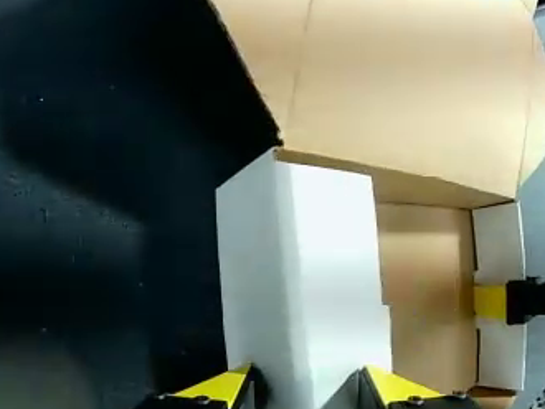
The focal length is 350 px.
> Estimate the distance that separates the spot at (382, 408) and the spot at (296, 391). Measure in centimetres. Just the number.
2.7
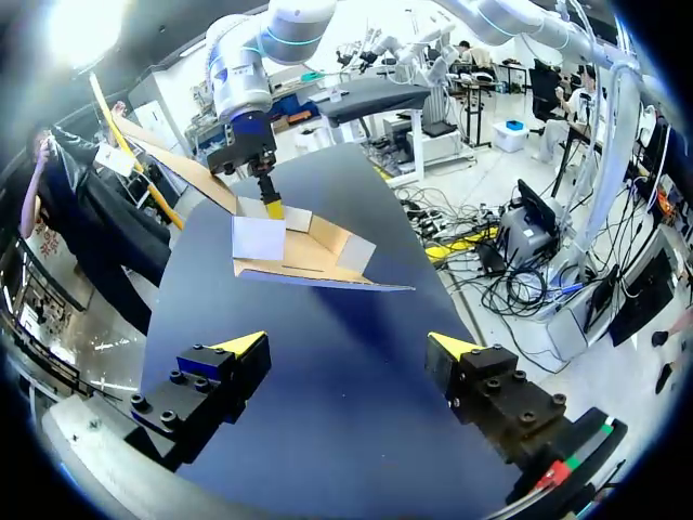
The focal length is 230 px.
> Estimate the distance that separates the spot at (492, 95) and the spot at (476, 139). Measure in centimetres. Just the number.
321.1
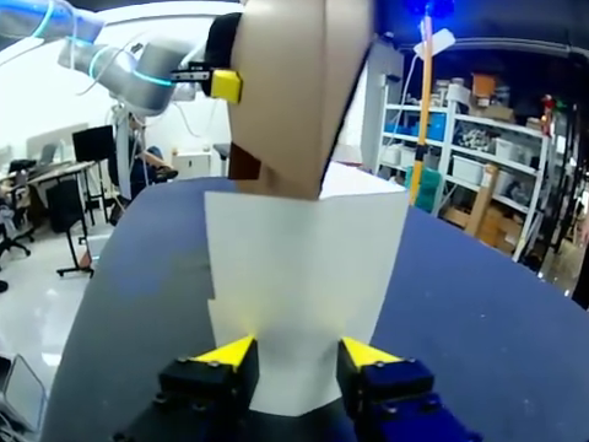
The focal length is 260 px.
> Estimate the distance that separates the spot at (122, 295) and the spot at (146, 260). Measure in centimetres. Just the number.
7.2
